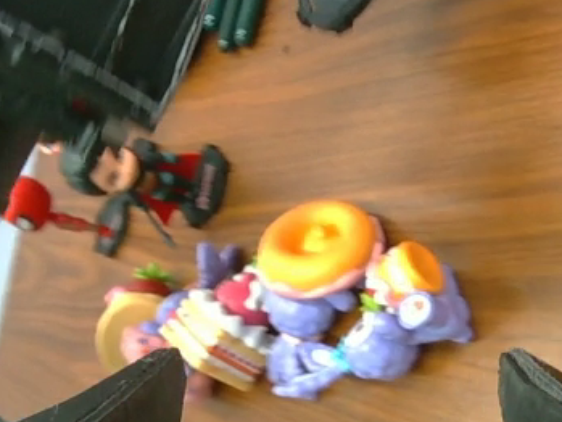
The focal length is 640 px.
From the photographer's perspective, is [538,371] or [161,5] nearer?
[538,371]

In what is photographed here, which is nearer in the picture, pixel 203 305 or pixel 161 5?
pixel 161 5

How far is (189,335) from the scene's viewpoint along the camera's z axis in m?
0.326

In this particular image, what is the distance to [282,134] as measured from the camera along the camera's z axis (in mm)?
395

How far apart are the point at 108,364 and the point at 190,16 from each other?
0.251 meters

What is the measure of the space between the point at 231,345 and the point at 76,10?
176 mm

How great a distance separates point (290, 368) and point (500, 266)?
0.381 ft

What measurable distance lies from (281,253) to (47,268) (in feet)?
1.464

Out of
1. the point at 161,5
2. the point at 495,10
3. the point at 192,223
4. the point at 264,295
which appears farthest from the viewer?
the point at 192,223

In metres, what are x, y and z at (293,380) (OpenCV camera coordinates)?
(0.006, 0.077, 0.283)

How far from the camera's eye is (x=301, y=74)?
395 millimetres

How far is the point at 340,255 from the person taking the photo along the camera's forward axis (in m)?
0.283

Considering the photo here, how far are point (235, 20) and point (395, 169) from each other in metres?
0.201

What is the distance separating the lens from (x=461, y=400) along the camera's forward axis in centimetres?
24.9

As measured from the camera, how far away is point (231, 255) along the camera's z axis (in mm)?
393

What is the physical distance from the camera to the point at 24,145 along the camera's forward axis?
231mm

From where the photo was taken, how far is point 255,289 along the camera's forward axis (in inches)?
13.05

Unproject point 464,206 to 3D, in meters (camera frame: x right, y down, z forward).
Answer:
(0.081, -0.002, 0.274)

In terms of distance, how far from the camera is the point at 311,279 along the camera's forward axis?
281mm

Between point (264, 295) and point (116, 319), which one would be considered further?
point (116, 319)

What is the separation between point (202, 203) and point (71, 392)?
24.0 centimetres

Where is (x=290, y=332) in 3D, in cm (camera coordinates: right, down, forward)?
(0.5, 5.9, 30.3)

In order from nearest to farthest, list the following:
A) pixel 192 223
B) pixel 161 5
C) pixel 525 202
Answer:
1. pixel 161 5
2. pixel 525 202
3. pixel 192 223
